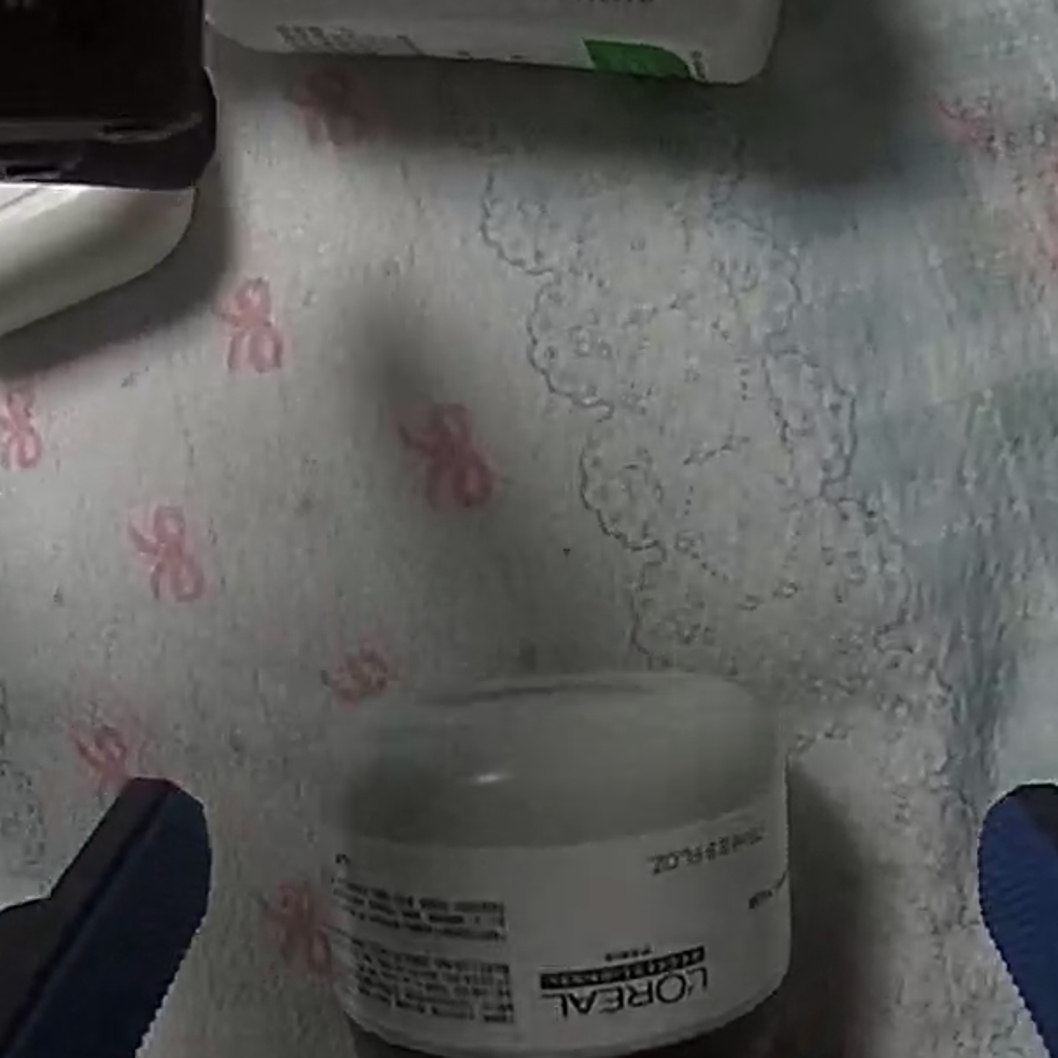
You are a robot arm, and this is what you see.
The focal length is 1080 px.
So how long's the white lid at <599, 753>?

0.045 m

Depth estimate for the white lid at <599, 753>, please.

0.103 m

